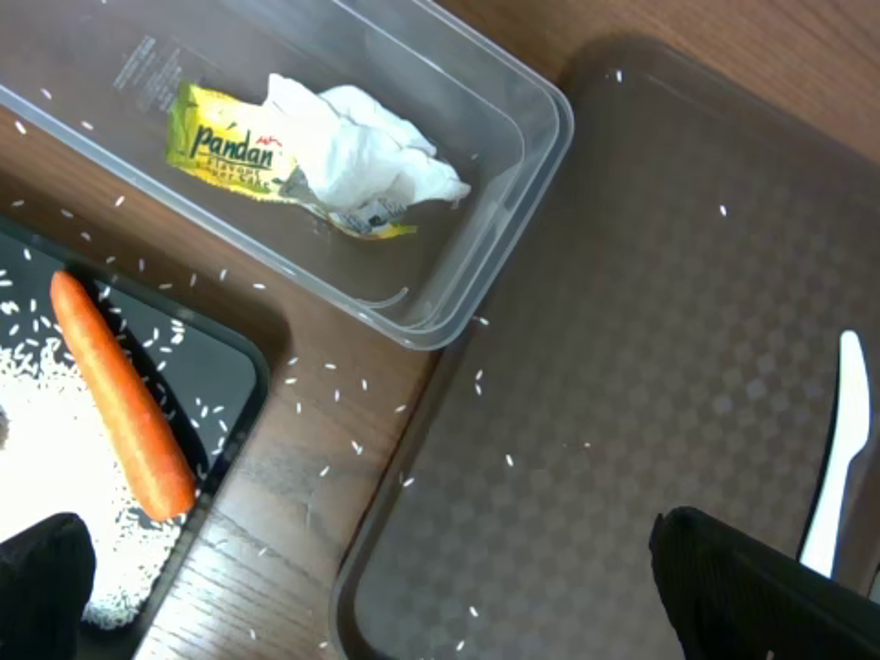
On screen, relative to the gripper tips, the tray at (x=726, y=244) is higher.
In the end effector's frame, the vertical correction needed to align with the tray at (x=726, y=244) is 0.042 meters down.
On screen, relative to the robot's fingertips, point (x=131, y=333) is higher.
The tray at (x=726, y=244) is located 0.364 meters from the end effector's fingertips.
